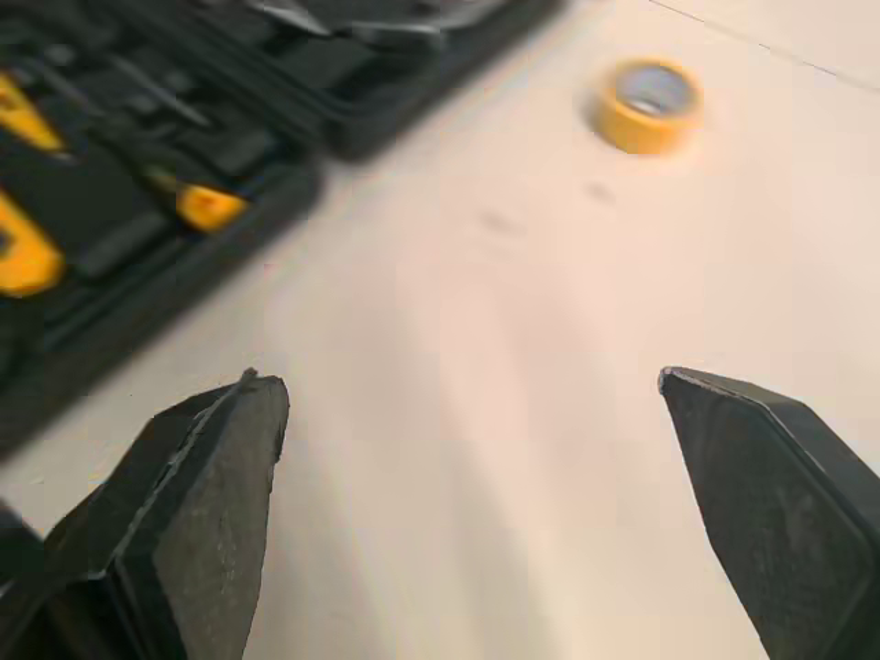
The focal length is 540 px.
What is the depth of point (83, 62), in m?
0.258
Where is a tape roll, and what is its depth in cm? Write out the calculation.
Location: (649, 99)
Opposite edges: (600, 101), (698, 114)
Apparent span = sqrt((698 - 600)^2 + (114 - 101)^2) = 99 px
True span: about 4.8 cm
Distance from the camera = focal length * true span / apparent span = 540 * 4.8 / 99 = 26.2 cm
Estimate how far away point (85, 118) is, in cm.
24.2
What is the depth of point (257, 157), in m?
0.238
